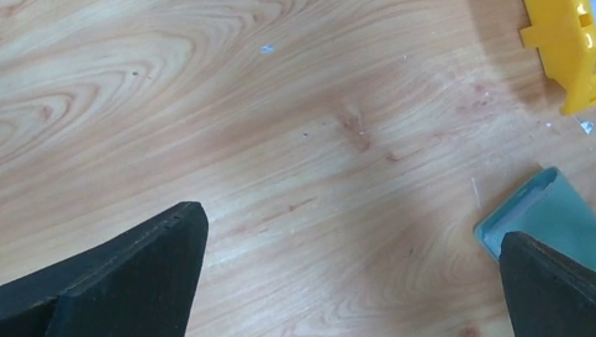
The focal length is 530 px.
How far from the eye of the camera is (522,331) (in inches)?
4.88

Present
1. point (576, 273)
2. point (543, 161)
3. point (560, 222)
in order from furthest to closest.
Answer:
point (543, 161) > point (560, 222) > point (576, 273)

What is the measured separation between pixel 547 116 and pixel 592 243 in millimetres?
93

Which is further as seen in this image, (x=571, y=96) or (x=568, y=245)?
(x=568, y=245)

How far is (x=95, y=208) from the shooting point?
14.34 inches

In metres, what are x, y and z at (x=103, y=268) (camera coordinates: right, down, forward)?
(-0.038, 0.020, 0.108)

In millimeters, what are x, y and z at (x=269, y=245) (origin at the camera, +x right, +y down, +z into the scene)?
(-19, 52, 369)

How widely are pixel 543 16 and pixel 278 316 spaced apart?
0.876ft

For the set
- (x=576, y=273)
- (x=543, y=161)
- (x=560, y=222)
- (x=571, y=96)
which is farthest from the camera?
(x=543, y=161)

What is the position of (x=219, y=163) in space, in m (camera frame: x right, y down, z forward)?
(-0.052, -0.003, 0.363)

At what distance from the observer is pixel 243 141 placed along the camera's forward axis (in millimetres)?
362

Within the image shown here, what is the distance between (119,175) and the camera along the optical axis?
363 millimetres

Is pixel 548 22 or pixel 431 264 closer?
pixel 548 22

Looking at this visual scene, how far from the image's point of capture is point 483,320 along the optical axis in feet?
1.233

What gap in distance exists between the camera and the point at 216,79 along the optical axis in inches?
14.12

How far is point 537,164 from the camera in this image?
1.205ft

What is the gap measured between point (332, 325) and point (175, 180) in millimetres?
147

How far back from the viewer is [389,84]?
0.361m

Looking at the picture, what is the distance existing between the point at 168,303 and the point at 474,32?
0.982 ft

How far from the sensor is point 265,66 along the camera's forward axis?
359 mm

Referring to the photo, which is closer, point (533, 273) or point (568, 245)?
point (533, 273)

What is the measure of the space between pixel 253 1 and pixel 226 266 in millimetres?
178

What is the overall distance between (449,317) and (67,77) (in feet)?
1.007
